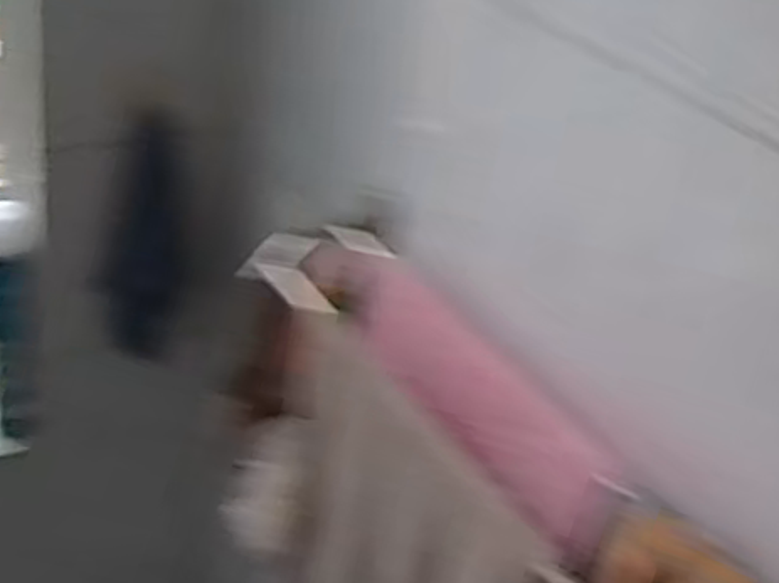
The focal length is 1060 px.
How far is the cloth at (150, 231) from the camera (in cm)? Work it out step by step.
Opposite edges: (170, 114), (127, 354)
True size ≈ 31.5 cm
Size in the image = √((170 − 127)² + (354 − 114)²) = 244 px
Distance from the camera = focal length × true size ÷ size in the image = 1060 × 31.5 ÷ 244 = 136.8 cm
